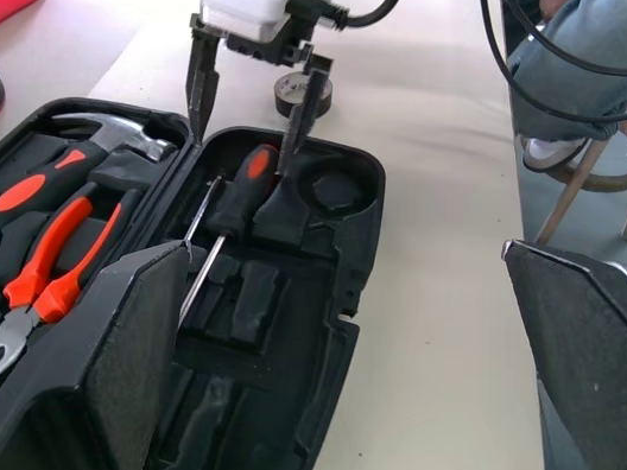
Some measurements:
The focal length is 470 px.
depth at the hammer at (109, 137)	13.5 in
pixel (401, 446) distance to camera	9.3 in
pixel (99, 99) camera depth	15.1 in
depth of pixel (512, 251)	3.9 in
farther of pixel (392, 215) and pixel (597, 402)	pixel (392, 215)
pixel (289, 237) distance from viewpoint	11.6 in
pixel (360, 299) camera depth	11.3 in
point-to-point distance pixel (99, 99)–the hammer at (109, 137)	2.5 in
